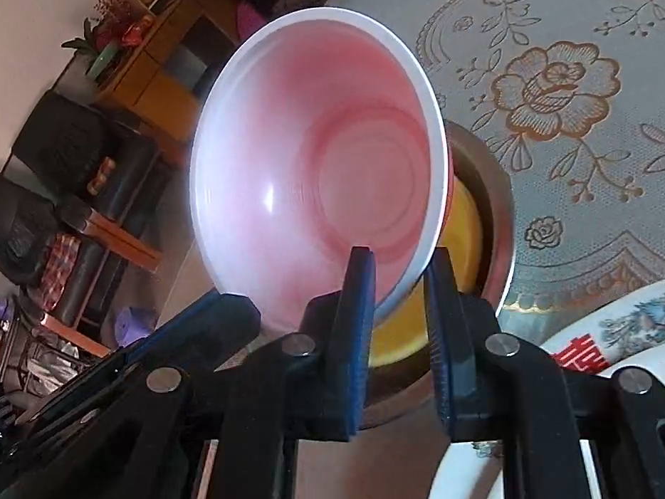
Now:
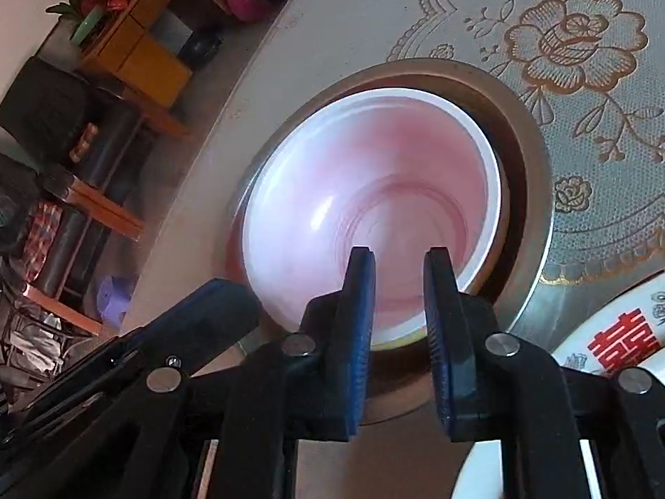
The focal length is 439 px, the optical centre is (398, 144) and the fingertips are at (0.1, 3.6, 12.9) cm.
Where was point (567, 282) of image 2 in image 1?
[539, 311]
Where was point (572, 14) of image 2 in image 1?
[553, 63]
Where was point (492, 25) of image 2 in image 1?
[481, 75]
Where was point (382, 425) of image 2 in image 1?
[380, 428]
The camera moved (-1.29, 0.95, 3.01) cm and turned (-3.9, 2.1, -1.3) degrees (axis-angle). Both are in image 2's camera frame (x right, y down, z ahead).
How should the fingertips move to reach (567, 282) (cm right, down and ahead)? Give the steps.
In image 1: (539, 311)
Lens distortion: large, but it has little effect on this depth
Without the rotation = (539, 311) rotated by (3.9, -2.1, 1.3) degrees = (515, 279)
Parallax in x = 515 - 567 = -52 px
Pixels from centre = 515 - 398 = 117 px
Depth = (focal length · move right - pixels from centre · move ahead) / parallax = (439 · (-1.29) - 117 · 3.01) / (-52) = (-566.31 - 352.17) / (-52) = -918.48 / (-52) = 17.7 cm
Right of the camera ≈ 7.5 cm
Down from the camera ≈ 6.1 cm
From the fingertips = (right, down, depth) - fingertips = (7.5, 6.1, 17.7) - (0.1, 3.6, 12.9) = (7.4, 2.5, 4.8) cm
Between the fingers? no
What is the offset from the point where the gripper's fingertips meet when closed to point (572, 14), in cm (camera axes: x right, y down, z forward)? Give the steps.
In image 1: (553, 63)
Lens distortion: too large to triangulate
Depth by eye ≈ 25.4 cm
Right of the camera ≈ 11.0 cm
Down from the camera ≈ -8.3 cm
From the fingertips = (right, down, depth) - fingertips = (11.0, -8.3, 25.4) - (0.1, 3.6, 12.9) = (10.9, -11.9, 12.5) cm
Between the fingers? no
